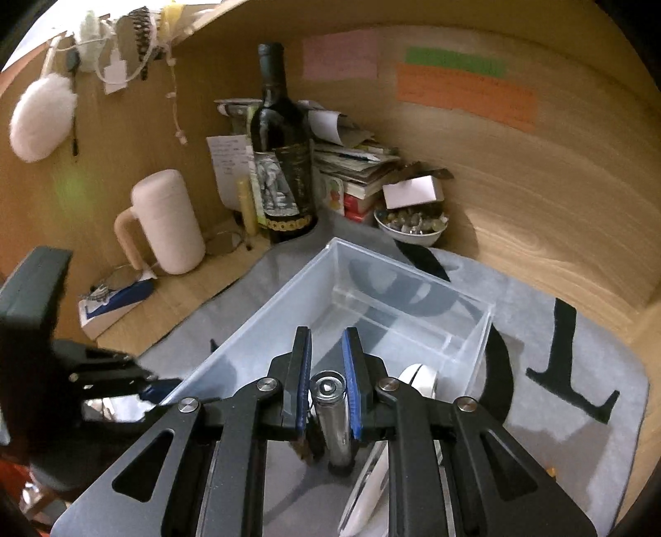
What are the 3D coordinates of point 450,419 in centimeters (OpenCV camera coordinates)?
(4.0, 4.6, 6.4)

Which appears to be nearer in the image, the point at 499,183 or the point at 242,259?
the point at 499,183

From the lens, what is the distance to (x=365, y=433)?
65mm

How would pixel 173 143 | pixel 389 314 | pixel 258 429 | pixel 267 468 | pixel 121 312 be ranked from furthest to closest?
pixel 173 143 > pixel 121 312 > pixel 389 314 > pixel 267 468 > pixel 258 429

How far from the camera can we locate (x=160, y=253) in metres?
0.324

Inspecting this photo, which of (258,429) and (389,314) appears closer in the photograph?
(258,429)

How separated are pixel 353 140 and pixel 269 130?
0.467 feet

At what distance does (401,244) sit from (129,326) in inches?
15.74

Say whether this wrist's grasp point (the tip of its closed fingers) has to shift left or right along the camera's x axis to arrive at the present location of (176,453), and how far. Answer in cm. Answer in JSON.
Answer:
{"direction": "left", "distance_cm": 3.9}

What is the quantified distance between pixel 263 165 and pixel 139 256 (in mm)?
235

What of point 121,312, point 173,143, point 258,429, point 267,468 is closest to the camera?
point 258,429

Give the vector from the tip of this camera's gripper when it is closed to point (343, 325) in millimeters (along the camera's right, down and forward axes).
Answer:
(19, 17, 134)

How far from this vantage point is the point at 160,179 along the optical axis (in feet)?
0.887

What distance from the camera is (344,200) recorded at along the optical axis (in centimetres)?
34.6

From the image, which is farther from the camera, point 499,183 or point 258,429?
point 499,183

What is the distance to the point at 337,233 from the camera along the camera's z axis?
35.9 cm

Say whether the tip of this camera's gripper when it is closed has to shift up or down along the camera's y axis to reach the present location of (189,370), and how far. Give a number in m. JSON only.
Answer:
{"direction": "down", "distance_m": 0.064}

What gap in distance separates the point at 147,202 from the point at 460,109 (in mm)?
437

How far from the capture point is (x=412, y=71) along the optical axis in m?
0.261

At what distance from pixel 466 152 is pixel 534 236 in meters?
0.159

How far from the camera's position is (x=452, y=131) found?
0.936 ft

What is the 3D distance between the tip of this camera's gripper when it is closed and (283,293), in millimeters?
83

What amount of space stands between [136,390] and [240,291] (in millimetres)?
195

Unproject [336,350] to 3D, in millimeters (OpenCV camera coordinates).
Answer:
(11, 74, 242)

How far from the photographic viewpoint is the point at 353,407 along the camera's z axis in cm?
7.4

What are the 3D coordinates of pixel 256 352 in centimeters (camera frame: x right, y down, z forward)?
(-5.6, 6.4, 19.8)

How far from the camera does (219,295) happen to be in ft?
1.006
